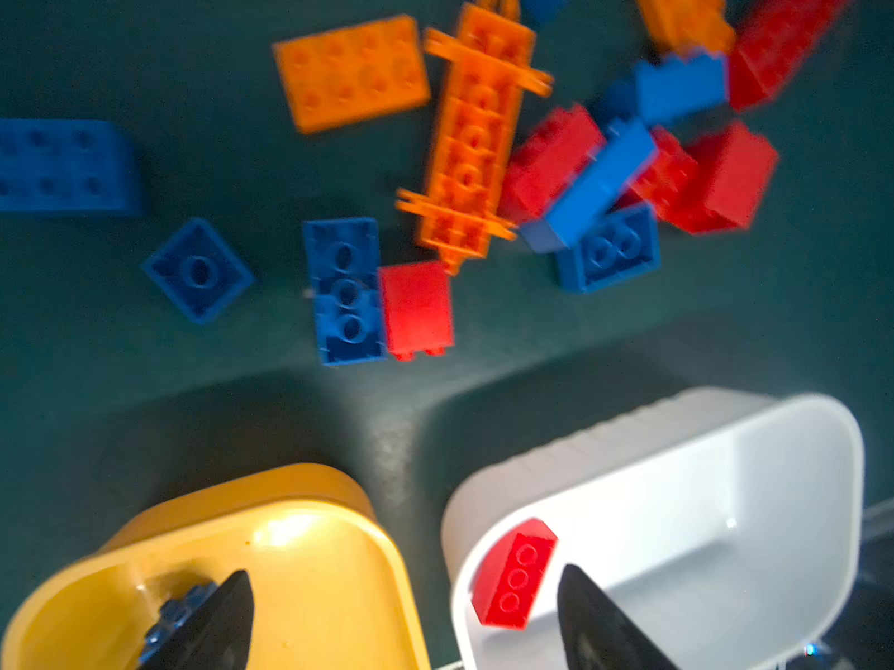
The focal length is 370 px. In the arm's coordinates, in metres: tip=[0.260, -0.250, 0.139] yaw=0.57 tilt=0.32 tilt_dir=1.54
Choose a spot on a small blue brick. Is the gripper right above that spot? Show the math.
Small blue brick: pixel (341, 240)
Where the gripper would land: (359, 411)
Error right in the image: about -0.007 m
Error up in the image: about 0.087 m
Image right, in the arm's axes = (cos(yaw), sin(yaw)) = (cos(0.57), sin(0.57)) = (0.842, 0.540)
Image up, in the arm's axes = (-sin(yaw), cos(yaw)) = (-0.540, 0.842)
Move = error right * image right + error up * image up = -0.007 * (0.842, 0.540) + 0.087 * (-0.540, 0.842) = (-0.053, 0.069) m
Target = tip + move = (0.260, -0.250) + (-0.053, 0.069) = (0.207, -0.181) m
Length of the move = sqrt((-0.053)^2 + 0.069^2) = 0.087 m
Lined up (within 0.02 m)? 0.087 >= 0.02, so no
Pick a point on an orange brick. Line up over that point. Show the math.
Orange brick: pixel (352, 73)
Where the gripper would land: (359, 411)
Error right in the image: about 0.001 m
Error up in the image: about 0.156 m
Image right, in the arm's axes = (cos(yaw), sin(yaw)) = (cos(0.57), sin(0.57)) = (0.842, 0.540)
Image up, in the arm's axes = (-sin(yaw), cos(yaw)) = (-0.540, 0.842)
Move = error right * image right + error up * image up = 0.001 * (0.842, 0.540) + 0.156 * (-0.540, 0.842) = (-0.083, 0.132) m
Target = tip + move = (0.260, -0.250) + (-0.083, 0.132) = (0.177, -0.118) m
Length of the move = sqrt((-0.083)^2 + 0.132^2) = 0.156 m
Lined up already (within 0.02 m)? 0.156 >= 0.02, so no
